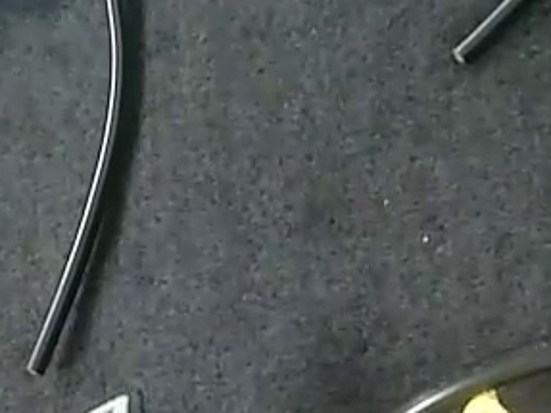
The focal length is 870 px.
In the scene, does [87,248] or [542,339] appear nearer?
[542,339]

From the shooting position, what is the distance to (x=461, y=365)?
0.144m

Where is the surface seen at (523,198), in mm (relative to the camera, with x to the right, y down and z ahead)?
(40, -1, 149)

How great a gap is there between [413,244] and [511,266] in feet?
0.052

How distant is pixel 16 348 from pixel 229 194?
0.170 ft

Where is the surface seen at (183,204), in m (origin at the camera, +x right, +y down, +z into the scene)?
(-0.017, 0.000, 0.164)

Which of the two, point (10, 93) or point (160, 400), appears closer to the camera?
point (160, 400)

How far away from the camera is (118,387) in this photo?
0.518ft

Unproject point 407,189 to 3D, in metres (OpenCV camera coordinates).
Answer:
(0.023, -0.003, 0.154)

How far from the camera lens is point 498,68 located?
156 millimetres

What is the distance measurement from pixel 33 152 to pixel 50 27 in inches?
1.08

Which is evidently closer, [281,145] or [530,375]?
[530,375]

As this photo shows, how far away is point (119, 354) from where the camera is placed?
159 mm

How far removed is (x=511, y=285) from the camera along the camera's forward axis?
14.6 centimetres

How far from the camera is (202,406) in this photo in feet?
0.501

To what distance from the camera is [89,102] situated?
17.6cm

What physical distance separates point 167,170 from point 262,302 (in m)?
0.033

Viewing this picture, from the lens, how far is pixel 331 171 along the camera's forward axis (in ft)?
0.521

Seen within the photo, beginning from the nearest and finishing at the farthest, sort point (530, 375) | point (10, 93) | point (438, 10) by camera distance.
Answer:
point (530, 375) < point (438, 10) < point (10, 93)

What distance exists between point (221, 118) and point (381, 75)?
0.030 metres

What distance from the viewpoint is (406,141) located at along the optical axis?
0.514 ft

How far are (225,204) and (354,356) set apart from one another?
0.037 metres

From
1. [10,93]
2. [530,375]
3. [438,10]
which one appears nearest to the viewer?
[530,375]
